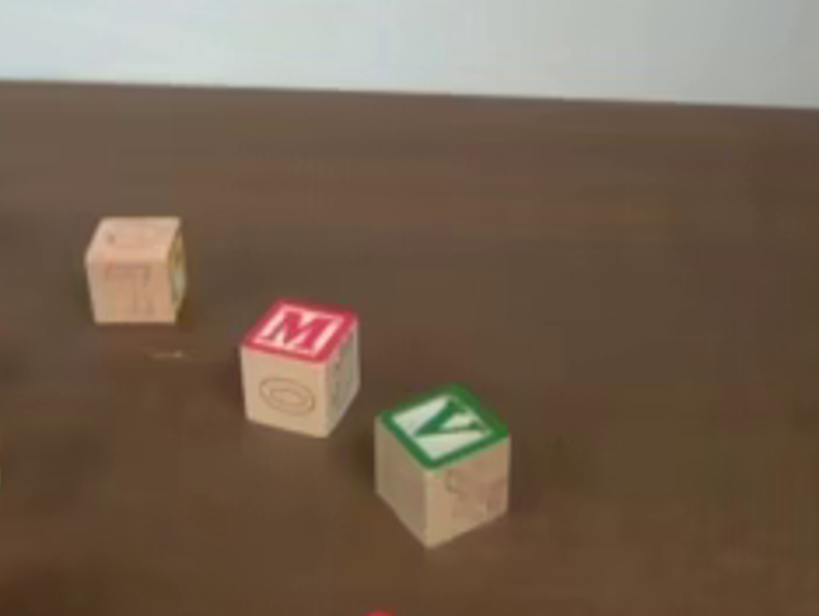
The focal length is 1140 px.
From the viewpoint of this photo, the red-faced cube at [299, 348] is 370 mm away.
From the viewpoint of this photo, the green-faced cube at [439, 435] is 334 mm away.
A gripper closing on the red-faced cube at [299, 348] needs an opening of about 39 mm.
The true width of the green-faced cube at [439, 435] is 45 mm.
